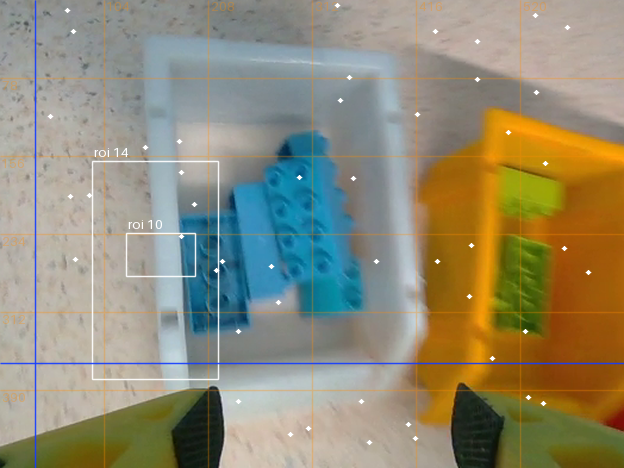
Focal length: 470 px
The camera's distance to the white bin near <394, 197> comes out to 227mm.
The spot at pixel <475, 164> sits 252mm from the camera.
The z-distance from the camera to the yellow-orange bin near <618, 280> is 270mm.
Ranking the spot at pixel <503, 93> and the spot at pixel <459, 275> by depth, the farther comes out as the spot at pixel <503, 93>.
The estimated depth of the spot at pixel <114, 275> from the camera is 260mm.
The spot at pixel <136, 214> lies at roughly 268mm from the camera.
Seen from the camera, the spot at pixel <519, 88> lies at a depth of 356mm.
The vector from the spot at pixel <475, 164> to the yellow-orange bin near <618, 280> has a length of 118mm.
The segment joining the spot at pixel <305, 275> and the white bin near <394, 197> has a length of 63mm.
